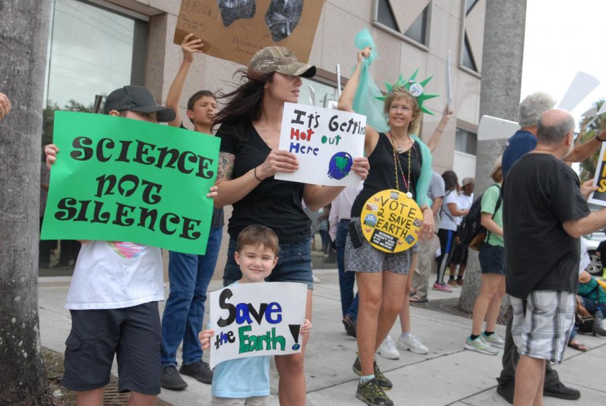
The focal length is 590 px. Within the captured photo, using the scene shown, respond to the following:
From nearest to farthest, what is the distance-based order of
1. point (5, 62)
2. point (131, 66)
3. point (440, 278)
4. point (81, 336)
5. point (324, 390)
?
1. point (81, 336)
2. point (5, 62)
3. point (324, 390)
4. point (131, 66)
5. point (440, 278)

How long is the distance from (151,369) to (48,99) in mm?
4841

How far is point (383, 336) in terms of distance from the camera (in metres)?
4.08

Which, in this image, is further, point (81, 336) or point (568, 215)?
point (568, 215)

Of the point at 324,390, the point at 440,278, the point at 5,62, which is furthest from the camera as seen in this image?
the point at 440,278

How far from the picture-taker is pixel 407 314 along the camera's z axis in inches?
204

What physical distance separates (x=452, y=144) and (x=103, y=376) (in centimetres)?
1104

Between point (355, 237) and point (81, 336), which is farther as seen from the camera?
point (355, 237)

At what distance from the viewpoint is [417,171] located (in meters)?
4.23

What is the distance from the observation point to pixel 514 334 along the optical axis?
3.51m

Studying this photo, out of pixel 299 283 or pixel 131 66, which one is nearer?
pixel 299 283

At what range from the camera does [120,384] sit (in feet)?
8.44

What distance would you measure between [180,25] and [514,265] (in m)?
2.36

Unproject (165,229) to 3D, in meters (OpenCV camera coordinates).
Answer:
(-0.61, 0.12, 2.65)

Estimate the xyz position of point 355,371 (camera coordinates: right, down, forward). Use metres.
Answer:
(0.37, 1.20, 4.20)

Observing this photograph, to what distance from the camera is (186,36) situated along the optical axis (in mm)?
3402

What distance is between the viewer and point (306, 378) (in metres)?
4.20

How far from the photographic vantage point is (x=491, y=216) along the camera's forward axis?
511 centimetres

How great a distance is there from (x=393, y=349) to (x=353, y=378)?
0.70m

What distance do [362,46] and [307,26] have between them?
0.39m

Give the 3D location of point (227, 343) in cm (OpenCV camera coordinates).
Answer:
(-34, 62, 265)

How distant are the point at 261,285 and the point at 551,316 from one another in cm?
172

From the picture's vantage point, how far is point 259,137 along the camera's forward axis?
292 centimetres
